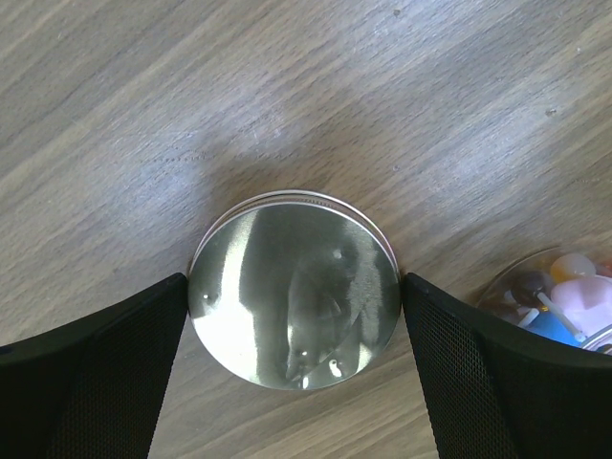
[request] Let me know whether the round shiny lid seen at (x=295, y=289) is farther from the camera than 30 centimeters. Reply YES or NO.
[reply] NO
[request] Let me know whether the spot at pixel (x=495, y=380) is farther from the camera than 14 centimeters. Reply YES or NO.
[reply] NO
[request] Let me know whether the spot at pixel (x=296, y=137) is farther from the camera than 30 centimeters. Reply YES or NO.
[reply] NO
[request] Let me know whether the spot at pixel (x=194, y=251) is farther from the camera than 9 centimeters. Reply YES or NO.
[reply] YES
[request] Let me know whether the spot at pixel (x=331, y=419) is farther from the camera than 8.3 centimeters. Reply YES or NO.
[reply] YES
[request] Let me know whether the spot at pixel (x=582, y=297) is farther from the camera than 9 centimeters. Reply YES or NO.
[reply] YES
